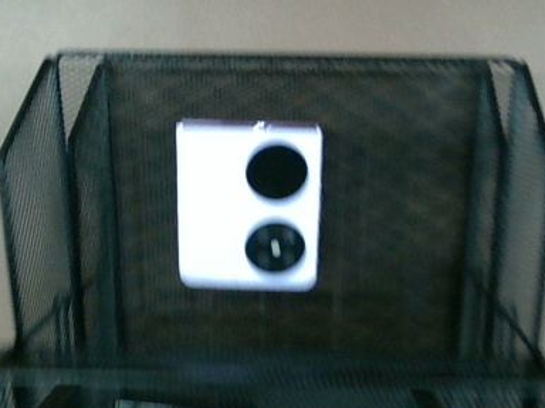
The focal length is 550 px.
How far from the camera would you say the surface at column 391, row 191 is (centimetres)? 35.9 centimetres
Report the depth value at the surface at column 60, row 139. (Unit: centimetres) 29.3 centimetres
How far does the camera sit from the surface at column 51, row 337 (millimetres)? 285 millimetres
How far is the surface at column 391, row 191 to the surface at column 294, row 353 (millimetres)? 132 millimetres
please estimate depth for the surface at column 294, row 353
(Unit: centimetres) 38.7 centimetres
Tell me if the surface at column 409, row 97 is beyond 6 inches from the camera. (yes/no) yes
